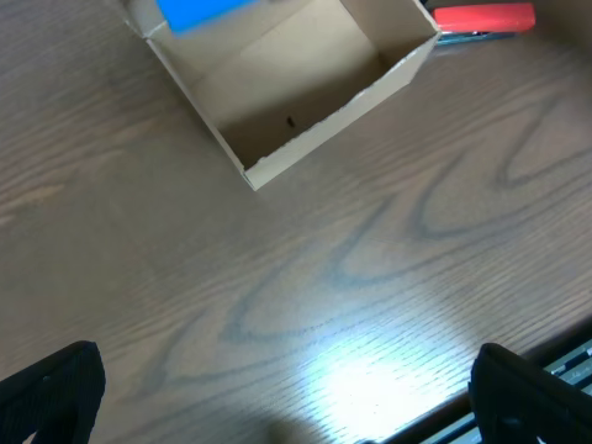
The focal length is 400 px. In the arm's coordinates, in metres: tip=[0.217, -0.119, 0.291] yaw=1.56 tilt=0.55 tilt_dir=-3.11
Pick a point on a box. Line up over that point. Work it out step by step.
Box: at (286, 68)
Spot straight below the gripper: (288, 285)
Offset right in the image ≈ -0.002 m
Offset up in the image ≈ 0.221 m
Image right, in the arm's axes = (cos(yaw), sin(yaw)) = (cos(1.56), sin(1.56)) = (0.011, 1.000)
Image up, in the arm's axes = (-sin(yaw), cos(yaw)) = (-1.000, 0.011)
Move = offset right × image right + offset up × image up = -0.002 × (0.011, 1.000) + 0.221 × (-1.000, 0.011) = (-0.221, 0.000) m
Target = tip + move = (0.217, -0.119) + (-0.221, 0.000) = (-0.004, -0.119) m
Length of the move = √((-0.221)² + 0.000²) = 0.221 m
Already lined up (within 0.02 m)? 0.221 ≥ 0.02, so no
